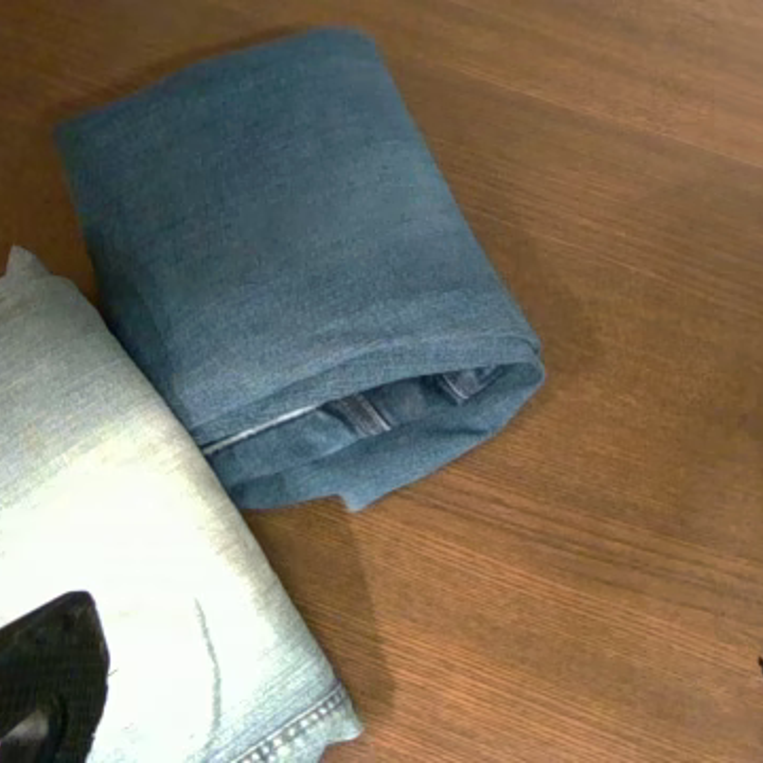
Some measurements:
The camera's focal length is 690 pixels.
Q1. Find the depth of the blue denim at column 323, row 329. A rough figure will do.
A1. 31 cm

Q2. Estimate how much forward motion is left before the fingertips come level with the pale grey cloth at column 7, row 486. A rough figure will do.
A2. 17 cm

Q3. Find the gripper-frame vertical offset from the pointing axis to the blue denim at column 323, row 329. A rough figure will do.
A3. down 4 cm

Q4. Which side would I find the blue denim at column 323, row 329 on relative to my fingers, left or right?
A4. left

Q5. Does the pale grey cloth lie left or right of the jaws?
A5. left

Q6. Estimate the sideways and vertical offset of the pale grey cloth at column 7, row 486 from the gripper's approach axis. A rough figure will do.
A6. left 18 cm and down 9 cm

